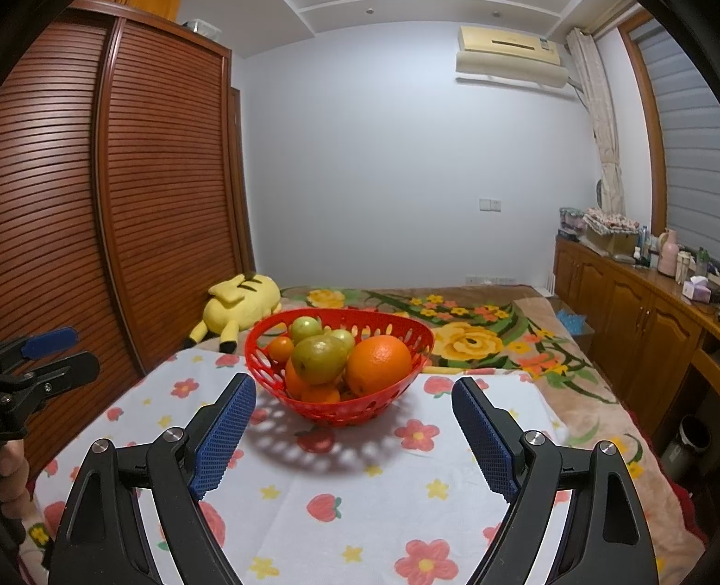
70 cm — is the spot at pixel (598, 260) closer than that to the camera?
[1] Yes
[2] No
=> [2] No
depth of the spot at pixel (349, 177)
[1] 106 cm
[2] 202 cm
=> [2] 202 cm
camera-to-red perforated basket @ (264, 363) minus camera-to-white flowered cloth @ (361, 479)?
[1] 11 cm
[2] 6 cm
[3] 4 cm
=> [1] 11 cm
Estimate the distance from the camera to the yellow plush toy @ (239, 305).
[1] 105 cm
[2] 23 cm
[3] 49 cm
=> [1] 105 cm
